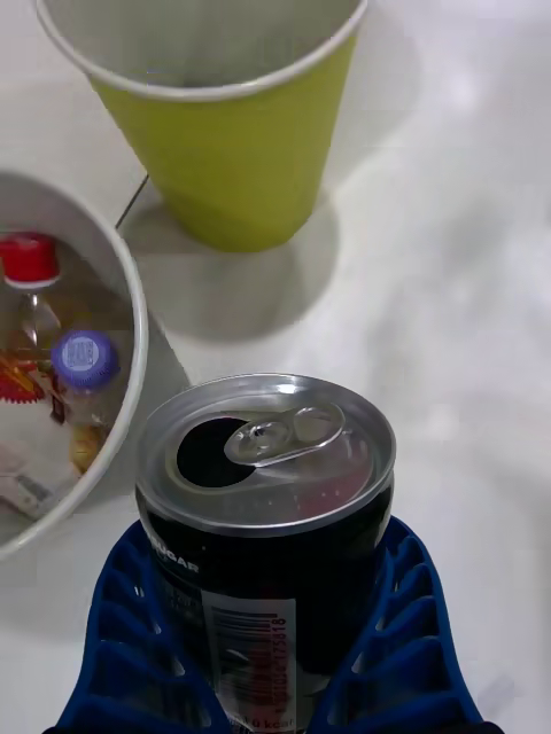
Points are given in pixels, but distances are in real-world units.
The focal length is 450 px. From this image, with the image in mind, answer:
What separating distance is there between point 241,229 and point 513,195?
28.9 cm

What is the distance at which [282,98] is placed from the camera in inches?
10.00

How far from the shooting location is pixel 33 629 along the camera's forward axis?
0.391 m

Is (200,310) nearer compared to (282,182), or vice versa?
(282,182)

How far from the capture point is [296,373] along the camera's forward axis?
0.432 m

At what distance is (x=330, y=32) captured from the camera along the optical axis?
32.7cm

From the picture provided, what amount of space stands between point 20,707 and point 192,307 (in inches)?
14.91

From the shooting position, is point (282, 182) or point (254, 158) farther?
point (282, 182)

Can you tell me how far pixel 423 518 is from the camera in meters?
0.399

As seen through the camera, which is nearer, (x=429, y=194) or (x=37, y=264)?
(x=37, y=264)

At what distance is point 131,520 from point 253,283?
25.3 centimetres

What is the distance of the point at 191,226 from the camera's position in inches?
17.09

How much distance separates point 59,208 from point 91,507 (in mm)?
278

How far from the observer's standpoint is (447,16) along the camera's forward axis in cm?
51.9

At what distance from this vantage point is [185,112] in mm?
249

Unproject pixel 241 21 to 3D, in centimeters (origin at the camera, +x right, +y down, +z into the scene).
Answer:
(-2.8, -30.0, 38.4)

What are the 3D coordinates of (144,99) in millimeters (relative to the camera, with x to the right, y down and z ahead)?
(-71, -148, 245)

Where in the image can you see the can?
(266, 504)
